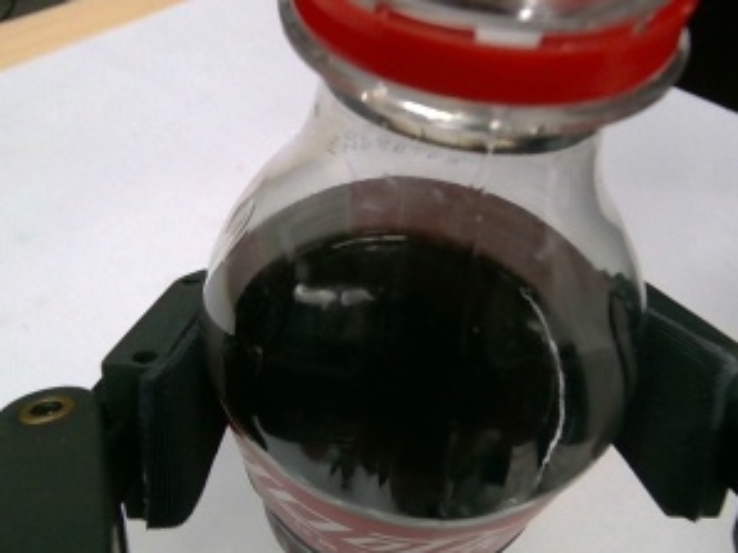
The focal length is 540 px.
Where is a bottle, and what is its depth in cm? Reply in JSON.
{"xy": [422, 291], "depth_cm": 6.6}
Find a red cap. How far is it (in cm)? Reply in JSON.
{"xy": [583, 68], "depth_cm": 4.8}
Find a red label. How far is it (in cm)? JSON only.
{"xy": [412, 551], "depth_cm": 8.3}
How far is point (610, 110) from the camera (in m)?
0.052
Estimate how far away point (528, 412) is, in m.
0.070
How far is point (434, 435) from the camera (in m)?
0.069
